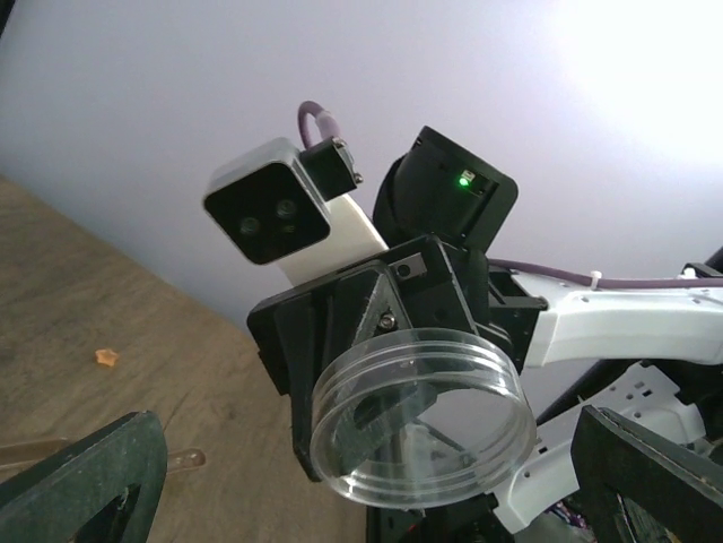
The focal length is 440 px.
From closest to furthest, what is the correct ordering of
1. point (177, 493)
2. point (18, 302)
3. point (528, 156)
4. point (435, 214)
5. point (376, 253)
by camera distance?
point (376, 253) → point (435, 214) → point (177, 493) → point (18, 302) → point (528, 156)

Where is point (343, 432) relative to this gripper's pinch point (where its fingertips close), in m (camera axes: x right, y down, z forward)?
(-0.007, 0.010, 0.029)

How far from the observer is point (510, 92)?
581 millimetres

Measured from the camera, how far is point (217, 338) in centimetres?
60.6

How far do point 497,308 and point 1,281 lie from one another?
19.36 inches

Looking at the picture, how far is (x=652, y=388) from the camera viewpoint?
38.8 cm

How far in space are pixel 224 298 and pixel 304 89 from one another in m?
0.335

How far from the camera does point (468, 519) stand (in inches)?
15.42

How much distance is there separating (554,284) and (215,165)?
493 mm

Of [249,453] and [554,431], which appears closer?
[554,431]

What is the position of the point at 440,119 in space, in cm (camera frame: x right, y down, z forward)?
(10.0, -21.0, 59.7)

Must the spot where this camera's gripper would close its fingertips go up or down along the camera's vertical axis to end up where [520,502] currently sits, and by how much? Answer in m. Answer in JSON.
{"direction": "down", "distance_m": 0.169}

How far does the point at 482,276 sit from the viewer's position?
27.6cm

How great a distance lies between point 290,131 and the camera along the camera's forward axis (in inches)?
24.12

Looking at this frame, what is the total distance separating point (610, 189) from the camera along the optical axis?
0.620 metres

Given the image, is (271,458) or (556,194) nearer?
(271,458)

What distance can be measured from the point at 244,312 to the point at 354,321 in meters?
0.576

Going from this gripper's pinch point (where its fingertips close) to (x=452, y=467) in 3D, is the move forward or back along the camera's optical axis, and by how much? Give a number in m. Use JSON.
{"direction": "forward", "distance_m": 0.030}

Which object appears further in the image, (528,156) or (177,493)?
(528,156)

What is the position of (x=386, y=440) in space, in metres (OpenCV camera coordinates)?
(0.006, 0.047, 0.126)

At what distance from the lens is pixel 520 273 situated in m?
0.336

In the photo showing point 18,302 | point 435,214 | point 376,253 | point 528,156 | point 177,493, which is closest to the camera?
point 376,253

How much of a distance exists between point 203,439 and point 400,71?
502 millimetres

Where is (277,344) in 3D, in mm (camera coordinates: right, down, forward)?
(-40, 31, 199)

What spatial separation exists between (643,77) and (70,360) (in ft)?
2.446

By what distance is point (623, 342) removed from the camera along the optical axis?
332 millimetres

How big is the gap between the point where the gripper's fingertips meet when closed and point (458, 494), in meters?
0.046
